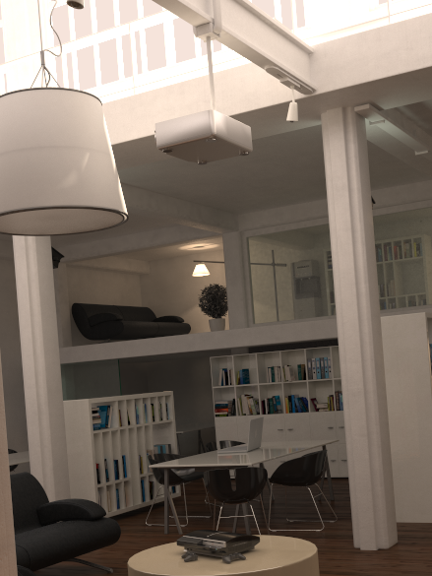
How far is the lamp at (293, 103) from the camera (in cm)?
890.0
